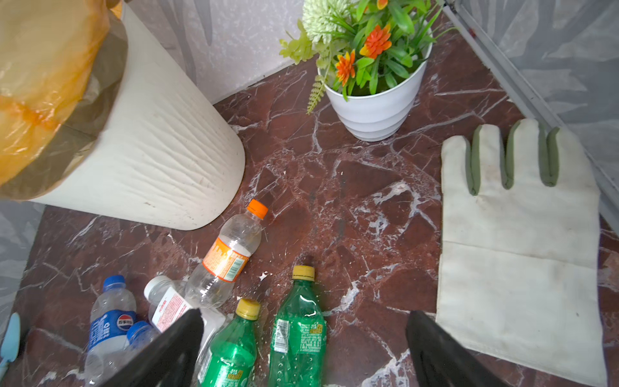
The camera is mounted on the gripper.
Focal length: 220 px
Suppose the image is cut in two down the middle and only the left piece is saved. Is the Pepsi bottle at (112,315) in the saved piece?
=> yes
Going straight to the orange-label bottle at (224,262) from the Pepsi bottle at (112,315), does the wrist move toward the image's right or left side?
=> right
